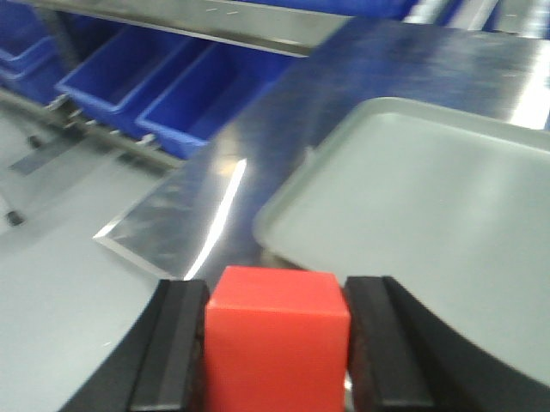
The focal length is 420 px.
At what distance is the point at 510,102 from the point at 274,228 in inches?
11.44

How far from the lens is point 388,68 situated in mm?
544

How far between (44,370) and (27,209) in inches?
25.06

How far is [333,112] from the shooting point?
19.53 inches

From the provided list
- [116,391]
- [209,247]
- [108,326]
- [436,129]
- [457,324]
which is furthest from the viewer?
[108,326]

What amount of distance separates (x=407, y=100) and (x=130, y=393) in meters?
0.45

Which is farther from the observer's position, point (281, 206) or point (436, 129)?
point (436, 129)

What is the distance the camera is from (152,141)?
54.22 inches

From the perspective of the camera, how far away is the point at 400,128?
0.45 metres

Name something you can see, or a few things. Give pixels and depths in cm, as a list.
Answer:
- shiny table (257, 129): 49.6 cm
- grey tray (412, 223): 36.2 cm
- red block (277, 344): 9.6 cm

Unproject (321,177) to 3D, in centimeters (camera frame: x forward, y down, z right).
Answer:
(41.8, -1.5, 4.6)

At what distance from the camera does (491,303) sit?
0.30m

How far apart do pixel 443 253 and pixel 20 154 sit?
182.7 centimetres

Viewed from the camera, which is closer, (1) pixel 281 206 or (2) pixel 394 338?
(2) pixel 394 338

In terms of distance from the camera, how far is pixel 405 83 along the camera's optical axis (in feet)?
1.68

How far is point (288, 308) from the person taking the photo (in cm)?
9.6

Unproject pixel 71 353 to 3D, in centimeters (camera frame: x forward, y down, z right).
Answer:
(108.4, 40.8, -51.2)

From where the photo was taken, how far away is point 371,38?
61.4cm
